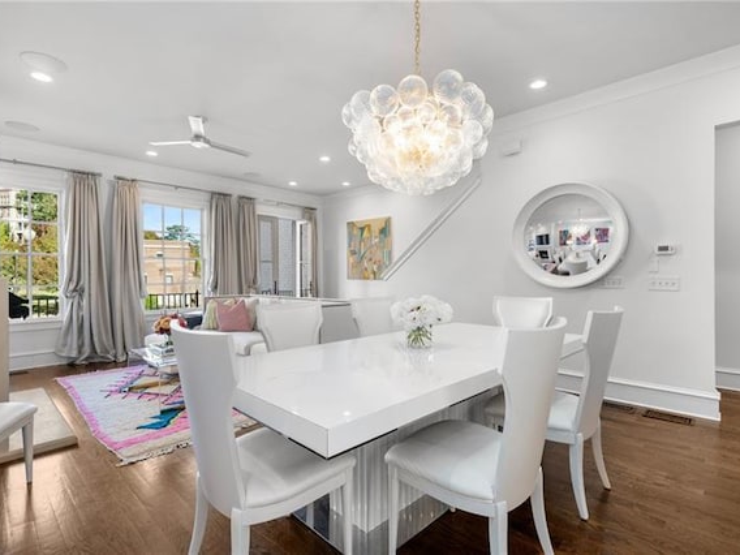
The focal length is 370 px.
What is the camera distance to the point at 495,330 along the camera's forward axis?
264 cm

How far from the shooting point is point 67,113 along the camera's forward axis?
373 centimetres

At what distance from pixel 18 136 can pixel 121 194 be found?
1.16 metres

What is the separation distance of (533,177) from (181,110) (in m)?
3.58

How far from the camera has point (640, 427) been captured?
2779 millimetres

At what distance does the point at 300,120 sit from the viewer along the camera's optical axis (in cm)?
400

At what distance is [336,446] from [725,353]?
4.59 meters

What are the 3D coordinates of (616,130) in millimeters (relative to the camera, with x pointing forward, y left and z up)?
(3325, -2189, 1300)

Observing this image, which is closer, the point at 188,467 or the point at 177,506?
the point at 177,506

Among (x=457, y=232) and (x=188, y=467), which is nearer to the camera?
(x=188, y=467)

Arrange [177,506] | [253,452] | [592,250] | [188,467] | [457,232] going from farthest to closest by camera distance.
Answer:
[457,232]
[592,250]
[188,467]
[177,506]
[253,452]

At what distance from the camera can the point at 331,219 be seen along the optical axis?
7.45 meters

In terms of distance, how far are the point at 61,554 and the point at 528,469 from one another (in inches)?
75.1

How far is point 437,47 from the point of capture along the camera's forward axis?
8.92 ft

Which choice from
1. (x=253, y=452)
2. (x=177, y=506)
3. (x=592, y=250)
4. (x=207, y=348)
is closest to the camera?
(x=207, y=348)

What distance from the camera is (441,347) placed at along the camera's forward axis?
2.08m

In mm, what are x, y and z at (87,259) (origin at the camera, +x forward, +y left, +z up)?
(4746, 3613, 225)

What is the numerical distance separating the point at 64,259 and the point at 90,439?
325 cm

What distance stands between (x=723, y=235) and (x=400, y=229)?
387 centimetres

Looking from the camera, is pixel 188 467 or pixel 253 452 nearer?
pixel 253 452

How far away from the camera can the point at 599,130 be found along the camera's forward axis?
3.42 meters

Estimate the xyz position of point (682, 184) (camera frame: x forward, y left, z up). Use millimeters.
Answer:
(3015, -2505, 748)

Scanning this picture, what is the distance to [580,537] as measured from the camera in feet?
5.37
